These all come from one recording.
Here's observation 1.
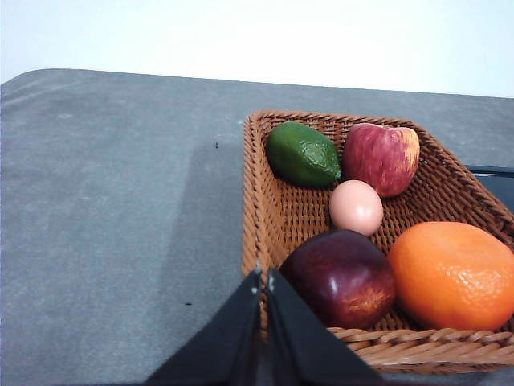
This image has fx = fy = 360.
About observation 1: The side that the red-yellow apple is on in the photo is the right.
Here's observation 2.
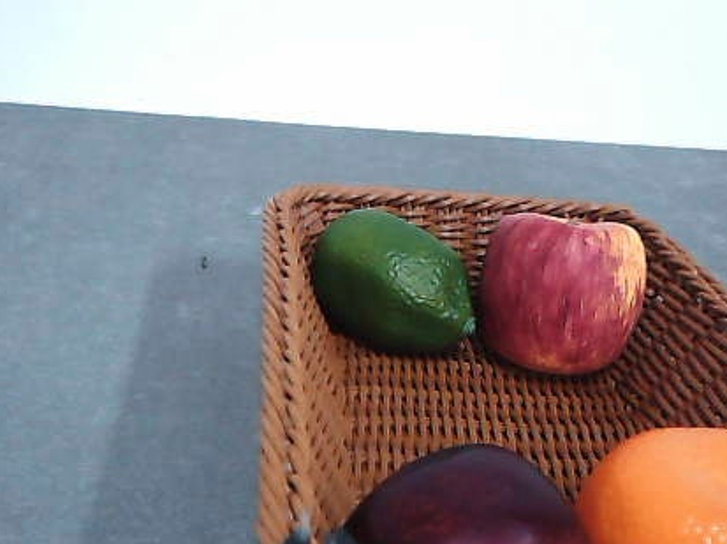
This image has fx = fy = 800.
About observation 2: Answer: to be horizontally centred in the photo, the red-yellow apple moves left.
